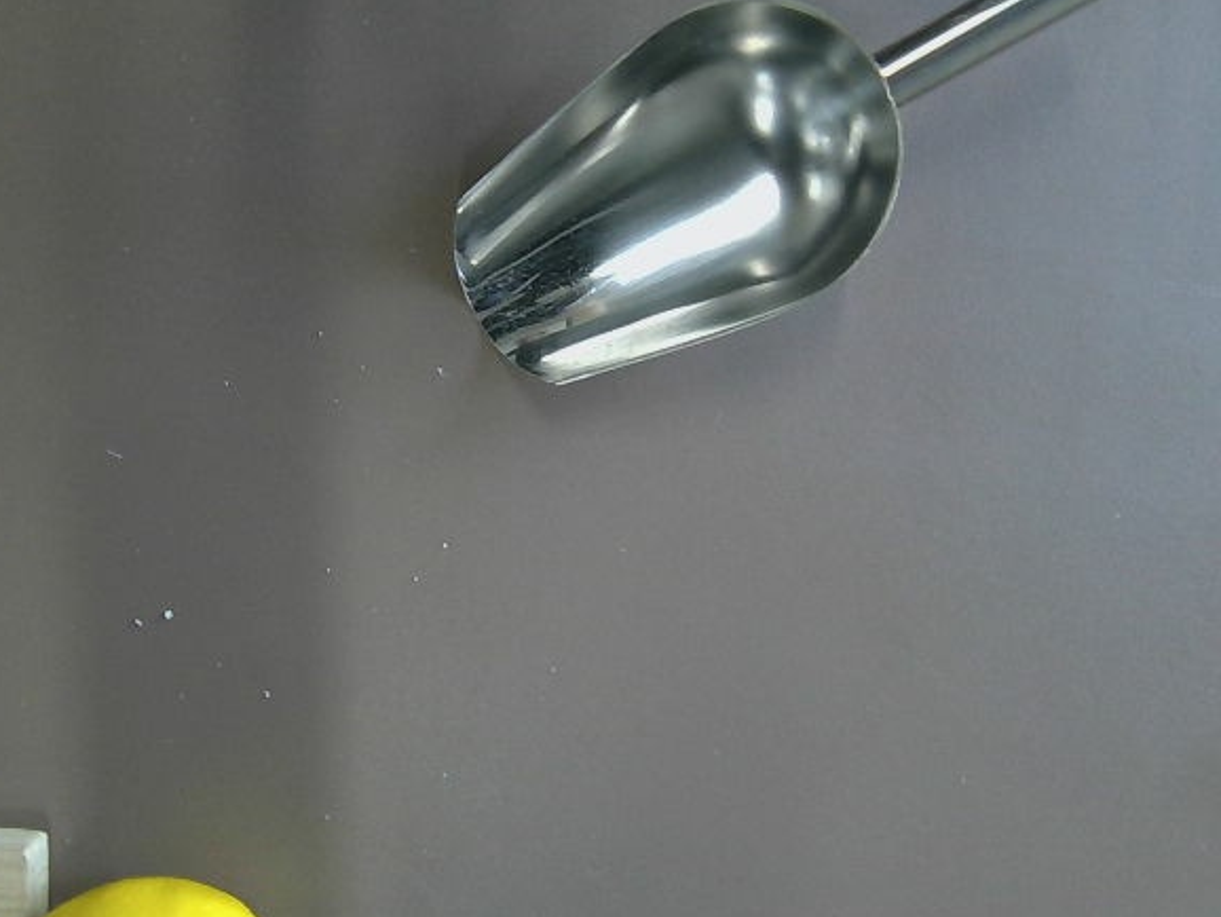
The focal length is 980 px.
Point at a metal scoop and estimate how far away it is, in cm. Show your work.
Position in the image: (696, 182)
Endpoints: (714, 4), (881, 227)
Size in pixels = sqrt((881 - 714)^2 + (227 - 4)^2) = 279 px
Real size ≈ 8.8 cm
Depth = focal length * real size / size in pixels = 980 * 8.8 / 279 = 30.9 cm
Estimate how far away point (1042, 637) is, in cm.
37.3
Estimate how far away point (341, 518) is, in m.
0.354
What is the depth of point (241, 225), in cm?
34.0
